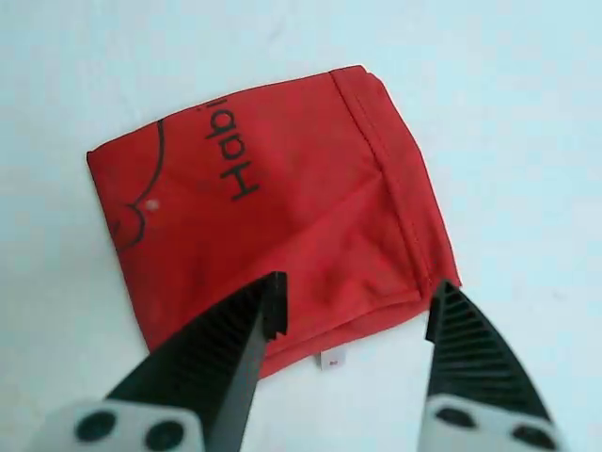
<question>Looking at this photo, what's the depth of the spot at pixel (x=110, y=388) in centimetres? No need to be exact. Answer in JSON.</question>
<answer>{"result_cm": 23}</answer>
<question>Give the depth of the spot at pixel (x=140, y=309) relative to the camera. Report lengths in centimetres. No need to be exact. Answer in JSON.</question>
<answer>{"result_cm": 22}</answer>
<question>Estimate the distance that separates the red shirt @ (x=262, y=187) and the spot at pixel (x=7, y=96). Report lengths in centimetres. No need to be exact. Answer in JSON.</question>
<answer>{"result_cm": 16}</answer>
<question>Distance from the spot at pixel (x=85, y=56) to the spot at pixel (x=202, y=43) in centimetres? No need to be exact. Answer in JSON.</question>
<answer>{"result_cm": 7}</answer>
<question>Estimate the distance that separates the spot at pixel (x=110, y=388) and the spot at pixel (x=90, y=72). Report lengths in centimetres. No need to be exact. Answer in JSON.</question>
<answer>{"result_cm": 18}</answer>
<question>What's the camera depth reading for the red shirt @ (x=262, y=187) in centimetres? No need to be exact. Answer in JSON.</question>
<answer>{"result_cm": 21}</answer>
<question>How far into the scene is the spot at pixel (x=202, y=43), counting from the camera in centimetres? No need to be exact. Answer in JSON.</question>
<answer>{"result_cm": 25}</answer>
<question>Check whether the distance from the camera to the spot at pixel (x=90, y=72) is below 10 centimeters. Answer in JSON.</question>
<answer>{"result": false}</answer>
